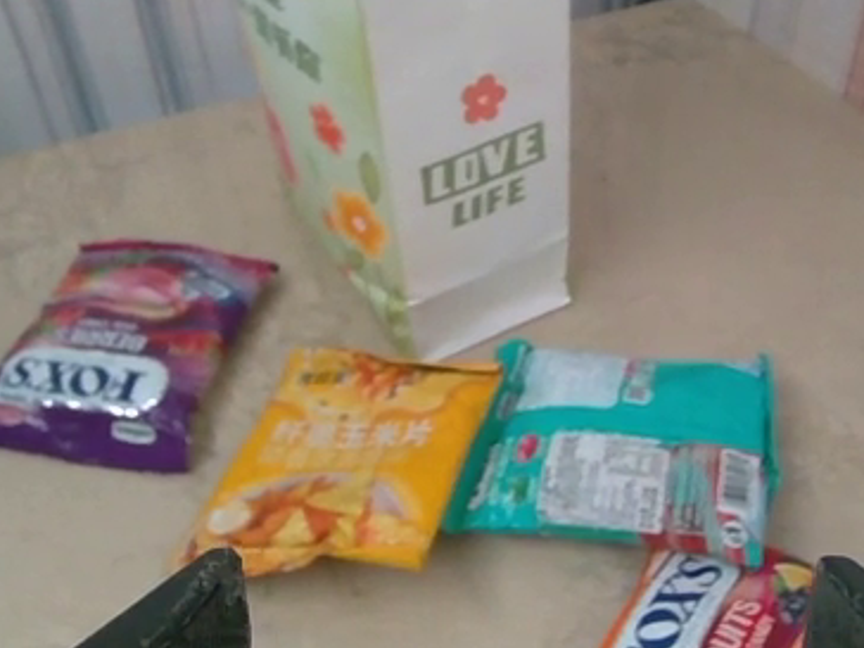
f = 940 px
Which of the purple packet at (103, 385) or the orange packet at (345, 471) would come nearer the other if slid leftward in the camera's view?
the orange packet
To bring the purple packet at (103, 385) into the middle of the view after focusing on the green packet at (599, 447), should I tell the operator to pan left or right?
left
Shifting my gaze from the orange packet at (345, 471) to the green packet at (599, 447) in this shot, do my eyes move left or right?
right
